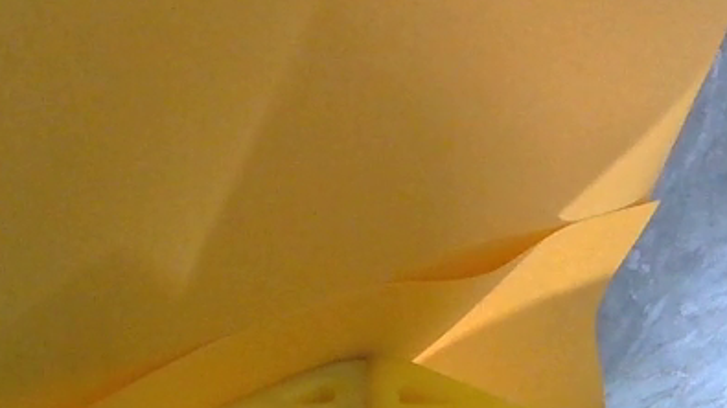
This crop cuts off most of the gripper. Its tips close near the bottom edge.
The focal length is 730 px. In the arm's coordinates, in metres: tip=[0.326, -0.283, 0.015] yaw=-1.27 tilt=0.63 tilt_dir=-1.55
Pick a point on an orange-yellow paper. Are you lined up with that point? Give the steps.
Orange-yellow paper: pixel (196, 11)
Spot straight below the gripper: (351, 388)
Offset right in the image: about -0.013 m
Offset up in the image: about 0.059 m
Image right, in the arm's axes = (cos(yaw), sin(yaw)) = (cos(-1.27), sin(-1.27)) = (0.296, -0.955)
Image up, in the arm's axes = (-sin(yaw), cos(yaw)) = (0.955, 0.296)
Move = offset right * image right + offset up * image up = -0.013 * (0.296, -0.955) + 0.059 * (0.955, 0.296) = (0.052, 0.030) m
New position = tip + move = (0.326, -0.283) + (0.052, 0.030) = (0.378, -0.253) m
Length of the move = sqrt(0.052^2 + 0.030^2) = 0.060 m
Lined up (within 0.02 m)? 0.060 >= 0.02, so no
